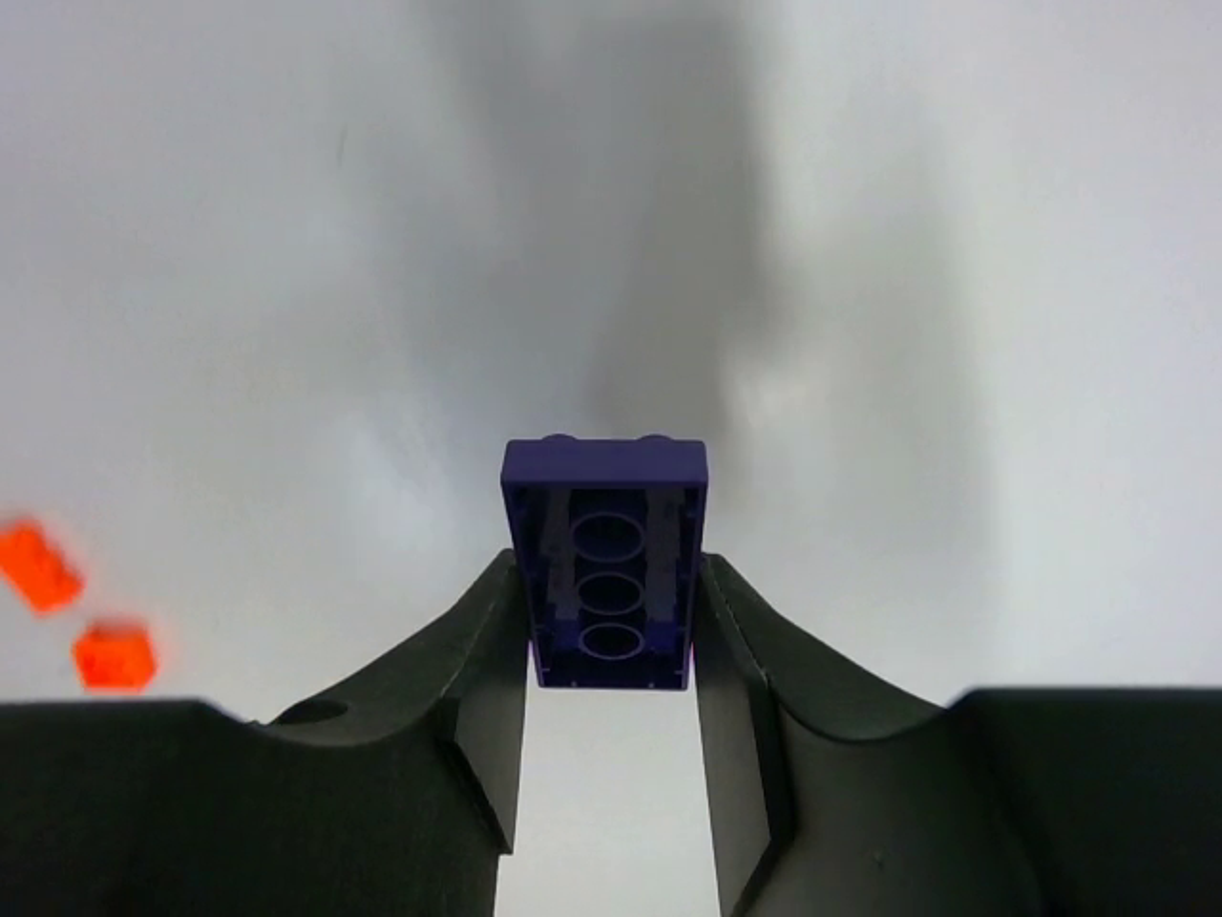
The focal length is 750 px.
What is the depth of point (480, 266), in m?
0.166
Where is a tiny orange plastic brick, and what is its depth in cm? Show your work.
Location: (35, 568)
Edges: (12, 585), (56, 549)
Apparent span = √((56 - 12)² + (585 - 549)²) = 57 px
True span ≈ 1.5 cm
Depth = focal length × true span / apparent span = 750 × 1.5 / 57 = 19.7 cm
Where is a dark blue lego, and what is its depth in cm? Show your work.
Location: (604, 511)
Edges: (518, 562), (697, 562)
Apparent span = 697 - 518 = 179 px
True span ≈ 3.0 cm
Depth = focal length × true span / apparent span = 750 × 3.0 / 179 = 12.6 cm
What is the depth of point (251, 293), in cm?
16.9
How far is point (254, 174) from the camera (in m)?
0.159
